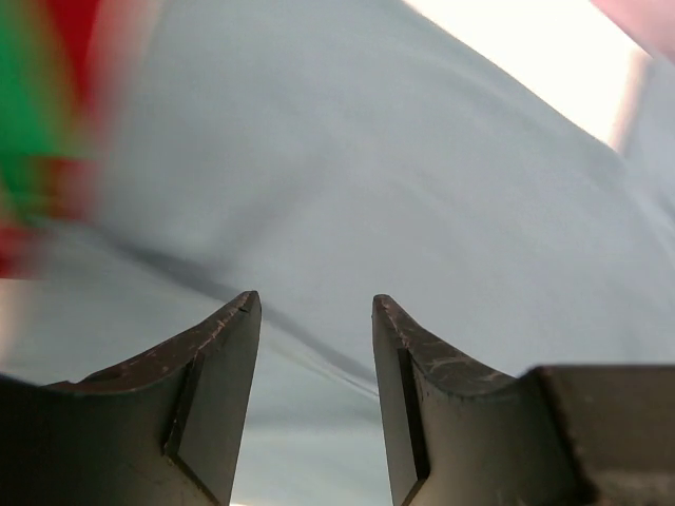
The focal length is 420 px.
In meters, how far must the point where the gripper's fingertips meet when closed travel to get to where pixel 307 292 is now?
0.136

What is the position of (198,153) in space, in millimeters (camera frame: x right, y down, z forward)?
(-80, -63, 253)

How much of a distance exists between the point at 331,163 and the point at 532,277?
0.211 m

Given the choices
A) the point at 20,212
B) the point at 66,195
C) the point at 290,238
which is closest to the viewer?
the point at 20,212

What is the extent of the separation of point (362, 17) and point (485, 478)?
307mm

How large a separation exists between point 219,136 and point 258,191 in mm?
41

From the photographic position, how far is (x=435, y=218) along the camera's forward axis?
321mm

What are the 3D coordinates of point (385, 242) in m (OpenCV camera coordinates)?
(0.041, -0.010, 0.305)

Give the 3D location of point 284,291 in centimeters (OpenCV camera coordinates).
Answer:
(-3.0, 2.3, 27.8)

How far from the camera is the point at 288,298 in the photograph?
28.0 centimetres

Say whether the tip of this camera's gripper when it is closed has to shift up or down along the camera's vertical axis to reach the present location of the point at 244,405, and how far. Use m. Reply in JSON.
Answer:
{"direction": "down", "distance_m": 0.029}

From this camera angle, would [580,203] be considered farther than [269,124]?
Yes

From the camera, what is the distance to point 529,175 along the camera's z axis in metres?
0.356

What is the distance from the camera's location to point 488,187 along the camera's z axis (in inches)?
13.36

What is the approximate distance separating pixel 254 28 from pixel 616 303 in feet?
1.360

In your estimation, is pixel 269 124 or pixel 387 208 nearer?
pixel 269 124

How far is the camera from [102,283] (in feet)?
0.779

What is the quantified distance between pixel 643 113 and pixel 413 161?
0.280 metres

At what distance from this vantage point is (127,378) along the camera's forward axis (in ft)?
0.240

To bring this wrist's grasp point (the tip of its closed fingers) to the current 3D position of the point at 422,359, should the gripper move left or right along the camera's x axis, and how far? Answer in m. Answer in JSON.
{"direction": "right", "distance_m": 0.025}

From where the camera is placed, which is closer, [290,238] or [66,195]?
[66,195]

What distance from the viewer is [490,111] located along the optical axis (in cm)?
33.5

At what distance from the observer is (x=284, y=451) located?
0.936ft

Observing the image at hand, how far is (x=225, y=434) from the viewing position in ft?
0.340

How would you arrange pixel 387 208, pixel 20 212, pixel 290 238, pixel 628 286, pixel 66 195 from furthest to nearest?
pixel 628 286, pixel 387 208, pixel 290 238, pixel 66 195, pixel 20 212

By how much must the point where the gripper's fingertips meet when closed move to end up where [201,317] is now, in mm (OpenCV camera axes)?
(-75, 21, 110)

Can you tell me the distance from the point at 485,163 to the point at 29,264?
322mm
